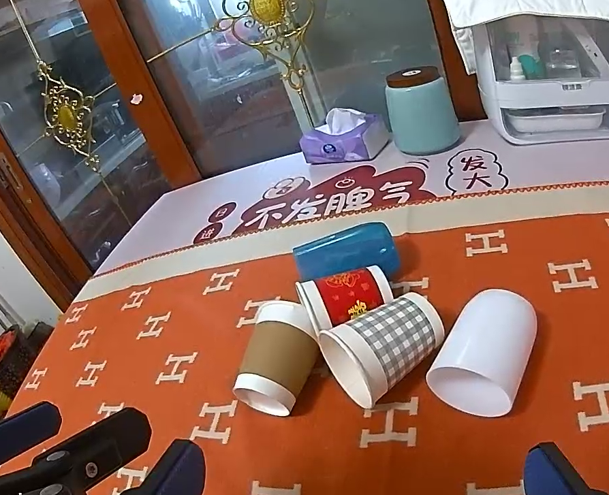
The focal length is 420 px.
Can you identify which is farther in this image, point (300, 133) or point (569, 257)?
point (300, 133)

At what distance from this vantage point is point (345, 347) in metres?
0.300

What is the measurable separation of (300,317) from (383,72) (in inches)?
25.22

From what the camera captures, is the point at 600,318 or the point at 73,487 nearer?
the point at 73,487

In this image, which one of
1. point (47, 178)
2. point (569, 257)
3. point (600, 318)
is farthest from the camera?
point (47, 178)

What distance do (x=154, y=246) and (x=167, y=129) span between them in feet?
1.071

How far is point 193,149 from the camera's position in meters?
0.993

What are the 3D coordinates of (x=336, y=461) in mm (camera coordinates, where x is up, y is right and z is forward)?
(-167, 23, 297)

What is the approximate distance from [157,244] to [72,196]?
92.8cm

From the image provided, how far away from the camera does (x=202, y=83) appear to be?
887 mm

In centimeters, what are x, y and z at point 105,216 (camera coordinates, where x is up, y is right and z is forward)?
(17.7, -89.5, 174.1)

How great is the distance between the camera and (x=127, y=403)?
0.450 m

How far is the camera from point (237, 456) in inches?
13.17

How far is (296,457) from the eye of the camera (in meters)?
0.314

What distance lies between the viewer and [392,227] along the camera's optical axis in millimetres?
531

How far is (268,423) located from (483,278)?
257mm

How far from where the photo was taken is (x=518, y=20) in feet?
1.675
